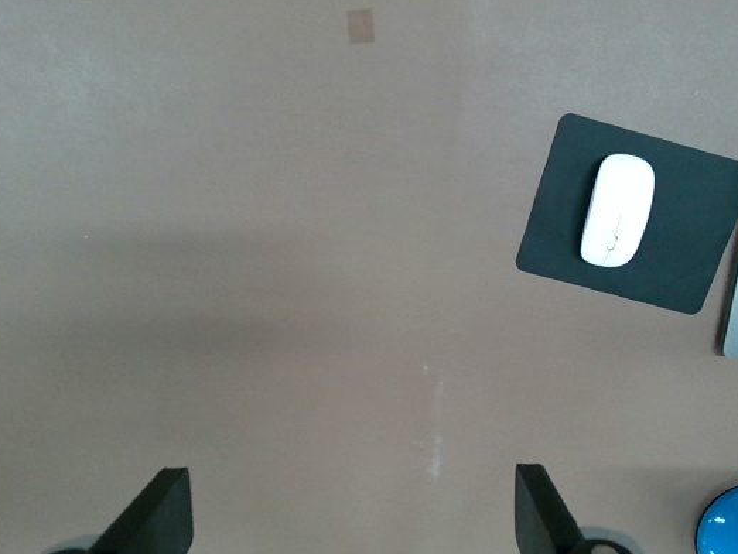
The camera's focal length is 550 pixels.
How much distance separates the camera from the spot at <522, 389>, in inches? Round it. Its depth is about 23 inches.
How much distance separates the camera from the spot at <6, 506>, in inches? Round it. Its depth is about 25 inches.
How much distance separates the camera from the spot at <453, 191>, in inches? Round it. Its depth is about 21 inches.
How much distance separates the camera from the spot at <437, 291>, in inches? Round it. Its depth is about 22 inches.
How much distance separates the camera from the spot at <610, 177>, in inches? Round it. Its depth is about 20 inches.
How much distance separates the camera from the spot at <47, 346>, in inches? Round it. Its depth is about 23 inches.
